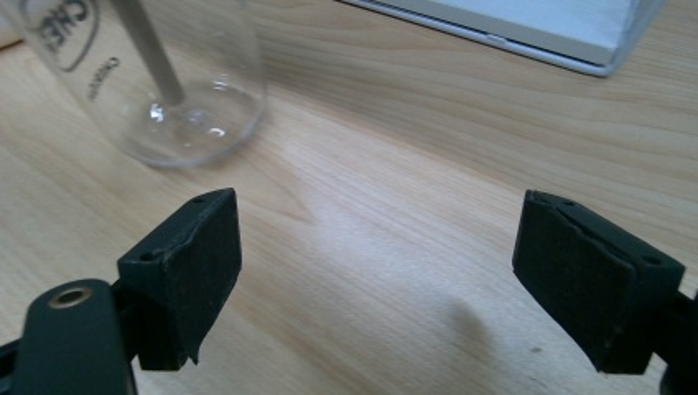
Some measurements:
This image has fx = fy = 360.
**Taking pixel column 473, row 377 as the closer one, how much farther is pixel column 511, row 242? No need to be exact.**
25 millimetres

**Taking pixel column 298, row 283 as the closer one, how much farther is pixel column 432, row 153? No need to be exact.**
32 millimetres

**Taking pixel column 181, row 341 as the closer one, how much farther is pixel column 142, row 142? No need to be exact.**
102 millimetres

